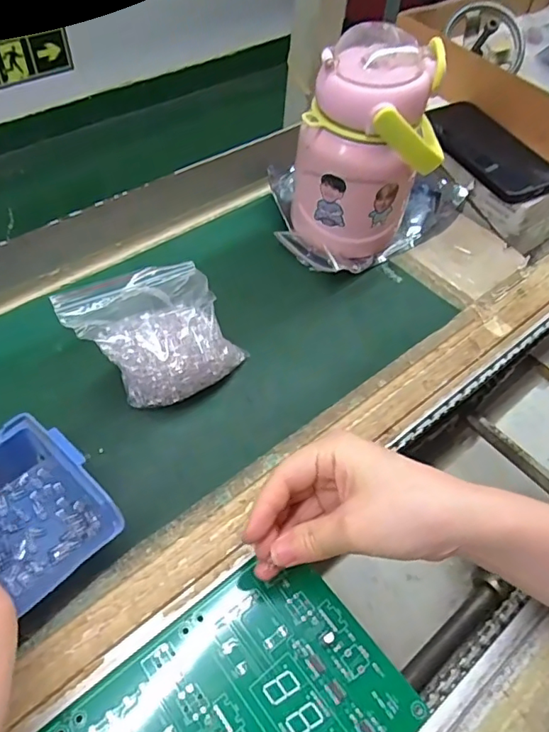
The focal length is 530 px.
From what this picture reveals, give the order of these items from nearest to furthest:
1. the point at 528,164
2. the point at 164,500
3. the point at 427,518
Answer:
the point at 427,518 < the point at 164,500 < the point at 528,164

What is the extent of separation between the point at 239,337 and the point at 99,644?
0.766 ft

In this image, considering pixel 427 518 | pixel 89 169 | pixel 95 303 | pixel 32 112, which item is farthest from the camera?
pixel 89 169

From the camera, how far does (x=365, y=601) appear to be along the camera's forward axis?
421mm

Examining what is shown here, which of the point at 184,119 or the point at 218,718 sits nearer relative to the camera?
the point at 218,718

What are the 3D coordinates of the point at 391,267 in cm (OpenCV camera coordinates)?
(10.7, -9.0, 48.2)

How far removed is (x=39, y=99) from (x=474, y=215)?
1.53 meters

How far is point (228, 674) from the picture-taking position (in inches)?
11.53

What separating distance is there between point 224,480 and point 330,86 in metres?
0.29

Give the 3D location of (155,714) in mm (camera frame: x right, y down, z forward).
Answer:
(-63, 184, 280)

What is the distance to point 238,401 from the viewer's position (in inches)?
15.38

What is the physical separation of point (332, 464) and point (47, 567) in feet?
0.58

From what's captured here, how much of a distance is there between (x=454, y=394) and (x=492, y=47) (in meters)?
0.44

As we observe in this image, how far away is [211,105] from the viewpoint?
5.954 feet

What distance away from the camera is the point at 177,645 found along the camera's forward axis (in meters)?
0.30

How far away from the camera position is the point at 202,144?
6.132ft

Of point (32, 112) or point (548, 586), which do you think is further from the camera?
point (32, 112)

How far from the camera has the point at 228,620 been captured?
309 mm

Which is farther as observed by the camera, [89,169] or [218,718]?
[89,169]

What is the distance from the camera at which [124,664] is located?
0.960 feet

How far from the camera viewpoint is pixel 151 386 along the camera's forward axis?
14.13 inches

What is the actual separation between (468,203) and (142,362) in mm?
351

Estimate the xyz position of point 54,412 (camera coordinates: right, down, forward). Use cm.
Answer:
(-16.1, 3.4, 39.0)
